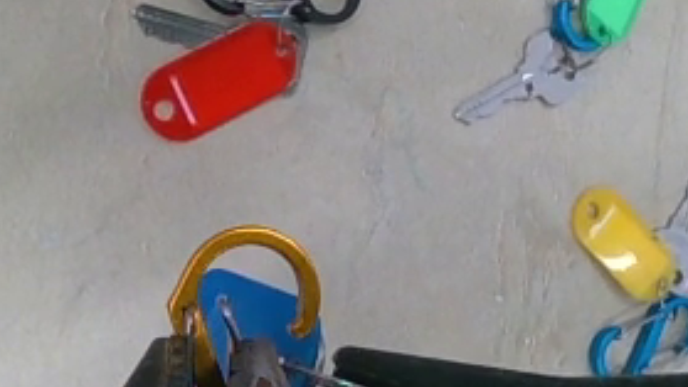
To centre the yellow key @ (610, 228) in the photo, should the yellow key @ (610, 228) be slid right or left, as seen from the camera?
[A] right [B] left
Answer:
[B]
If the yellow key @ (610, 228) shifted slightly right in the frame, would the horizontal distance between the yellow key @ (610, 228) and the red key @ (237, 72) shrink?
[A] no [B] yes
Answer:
[A]
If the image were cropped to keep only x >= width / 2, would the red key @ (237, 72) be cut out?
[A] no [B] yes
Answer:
[B]
